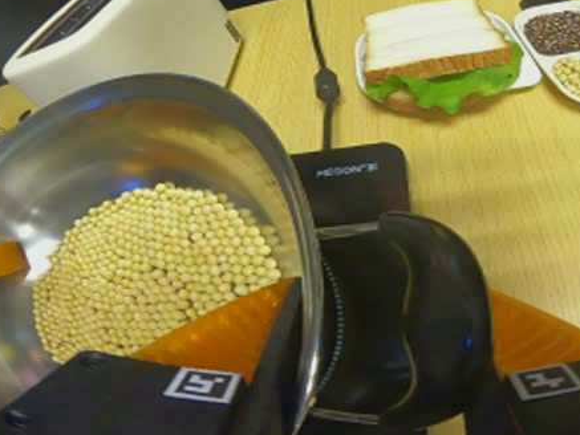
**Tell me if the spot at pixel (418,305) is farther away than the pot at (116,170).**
No

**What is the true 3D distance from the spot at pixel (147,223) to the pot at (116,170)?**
I get 49mm.

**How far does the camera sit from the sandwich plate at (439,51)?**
Estimated at 232mm.

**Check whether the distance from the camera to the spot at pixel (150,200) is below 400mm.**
Yes

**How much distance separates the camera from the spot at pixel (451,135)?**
236mm, roughly.

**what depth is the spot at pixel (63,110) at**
I'd say 212mm.

